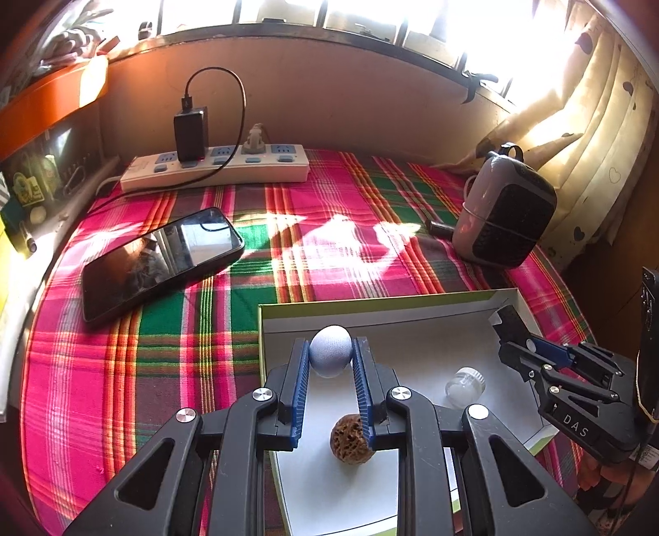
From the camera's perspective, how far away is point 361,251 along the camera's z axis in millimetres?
244

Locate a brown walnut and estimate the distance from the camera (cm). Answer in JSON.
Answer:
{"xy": [350, 440], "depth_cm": 11.4}

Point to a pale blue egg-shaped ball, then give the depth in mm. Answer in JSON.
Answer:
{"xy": [330, 356], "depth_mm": 106}

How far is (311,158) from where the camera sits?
36.5 cm

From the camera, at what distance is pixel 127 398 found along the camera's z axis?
118mm

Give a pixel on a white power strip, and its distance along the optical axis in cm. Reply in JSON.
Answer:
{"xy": [214, 166], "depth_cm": 26.2}

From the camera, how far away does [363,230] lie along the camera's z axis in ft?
0.875

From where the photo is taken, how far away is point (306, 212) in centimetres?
27.0

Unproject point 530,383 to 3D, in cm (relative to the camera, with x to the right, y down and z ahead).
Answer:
(19.8, 10.1, 17.6)

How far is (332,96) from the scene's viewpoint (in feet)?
1.147

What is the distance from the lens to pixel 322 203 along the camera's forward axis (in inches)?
11.12

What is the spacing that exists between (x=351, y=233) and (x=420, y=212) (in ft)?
0.424

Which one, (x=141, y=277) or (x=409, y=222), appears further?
(x=409, y=222)

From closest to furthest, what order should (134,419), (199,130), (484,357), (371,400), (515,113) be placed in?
(371,400) < (134,419) < (484,357) < (199,130) < (515,113)

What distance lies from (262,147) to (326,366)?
0.980 feet

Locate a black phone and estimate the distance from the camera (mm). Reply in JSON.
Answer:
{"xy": [158, 259], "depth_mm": 180}

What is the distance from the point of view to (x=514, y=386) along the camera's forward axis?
0.173 meters

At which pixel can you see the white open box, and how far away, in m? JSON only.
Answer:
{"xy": [416, 317], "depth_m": 0.196}

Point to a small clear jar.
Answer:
[464, 386]

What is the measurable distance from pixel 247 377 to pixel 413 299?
0.412 feet

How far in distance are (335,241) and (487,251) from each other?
0.172 meters

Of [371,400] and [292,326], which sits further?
[292,326]

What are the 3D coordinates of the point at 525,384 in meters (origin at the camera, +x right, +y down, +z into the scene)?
(0.189, 0.101, 0.175)
